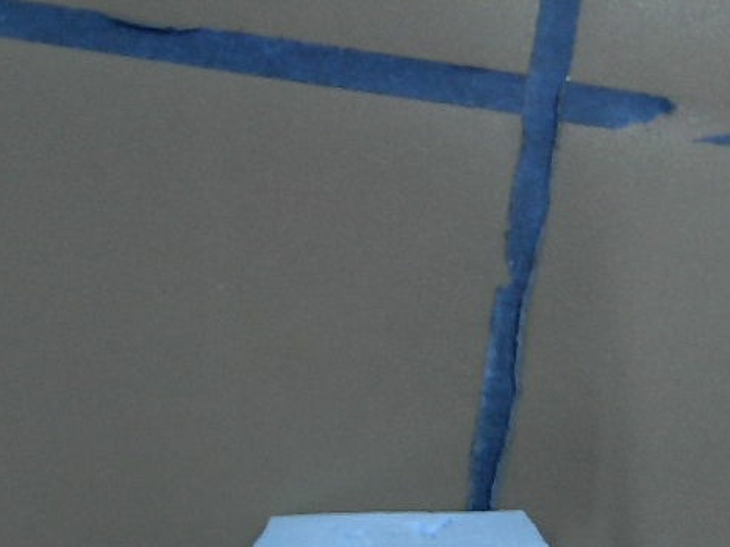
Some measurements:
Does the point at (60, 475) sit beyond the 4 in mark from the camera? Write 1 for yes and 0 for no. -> 1
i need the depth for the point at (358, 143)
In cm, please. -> 18.1 cm.
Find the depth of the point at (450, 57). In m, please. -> 0.183 m.
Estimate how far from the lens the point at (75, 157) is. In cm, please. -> 18.0 cm.
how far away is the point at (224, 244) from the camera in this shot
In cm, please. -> 17.9 cm.
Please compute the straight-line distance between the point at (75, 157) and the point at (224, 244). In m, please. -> 0.043 m.
